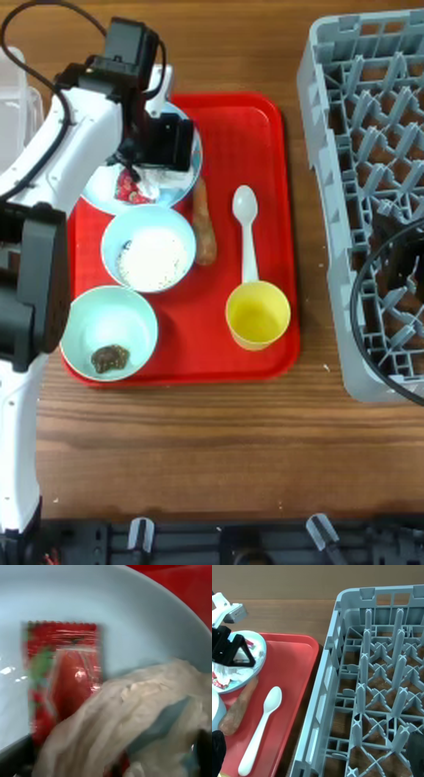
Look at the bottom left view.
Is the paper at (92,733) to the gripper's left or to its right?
The paper at (92,733) lies to the gripper's left.
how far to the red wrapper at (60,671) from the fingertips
The straight-line distance between the gripper tips and the red wrapper at (60,671) is 44 millimeters.
